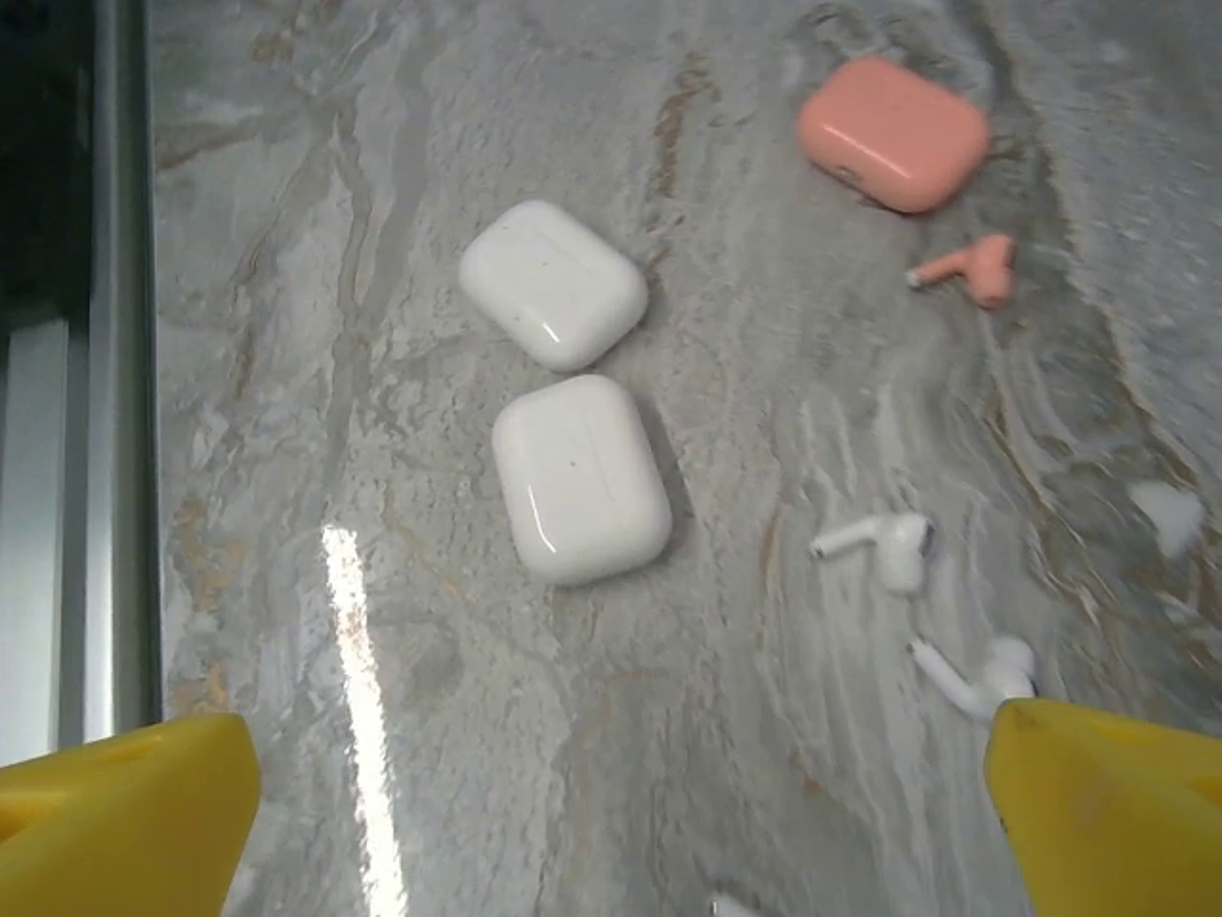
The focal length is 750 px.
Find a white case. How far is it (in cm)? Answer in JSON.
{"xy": [537, 272], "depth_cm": 23.3}
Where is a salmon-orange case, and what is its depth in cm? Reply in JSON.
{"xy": [888, 132], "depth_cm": 24.3}
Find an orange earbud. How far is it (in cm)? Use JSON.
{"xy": [982, 262], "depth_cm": 23.1}
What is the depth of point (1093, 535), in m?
0.208
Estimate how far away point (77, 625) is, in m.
0.226
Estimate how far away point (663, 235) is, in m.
0.259
